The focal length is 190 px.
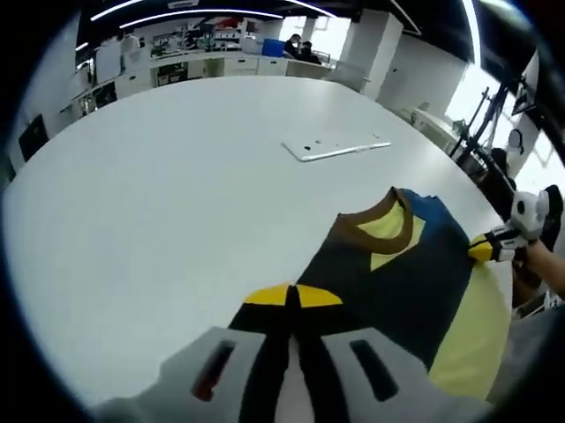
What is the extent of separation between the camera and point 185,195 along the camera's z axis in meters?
0.177

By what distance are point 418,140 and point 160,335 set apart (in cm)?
79.2

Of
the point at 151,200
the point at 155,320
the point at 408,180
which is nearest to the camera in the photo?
the point at 155,320

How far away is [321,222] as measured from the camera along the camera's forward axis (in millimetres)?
192

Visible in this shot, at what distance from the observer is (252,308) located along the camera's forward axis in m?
0.078

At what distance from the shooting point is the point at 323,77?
89.01 inches

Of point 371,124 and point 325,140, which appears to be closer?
point 325,140

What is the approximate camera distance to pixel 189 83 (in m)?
0.472

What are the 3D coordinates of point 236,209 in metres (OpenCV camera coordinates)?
(-0.055, 0.002, 0.181)

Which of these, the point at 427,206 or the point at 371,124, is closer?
the point at 427,206

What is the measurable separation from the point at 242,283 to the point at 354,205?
0.512ft

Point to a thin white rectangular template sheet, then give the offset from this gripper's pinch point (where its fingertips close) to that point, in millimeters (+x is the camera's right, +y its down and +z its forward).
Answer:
(335, 148), offset (80, -151, 178)

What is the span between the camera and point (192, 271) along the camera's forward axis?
0.130 metres

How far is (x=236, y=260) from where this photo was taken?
146mm

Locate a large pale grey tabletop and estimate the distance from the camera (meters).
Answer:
(159, 194), 0.170 meters

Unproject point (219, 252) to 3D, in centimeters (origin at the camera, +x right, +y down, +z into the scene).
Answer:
(-6.1, 3.9, 14.7)

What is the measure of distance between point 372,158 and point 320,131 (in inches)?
4.46

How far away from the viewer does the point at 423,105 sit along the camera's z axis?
214.6 cm

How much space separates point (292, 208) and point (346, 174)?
0.366ft
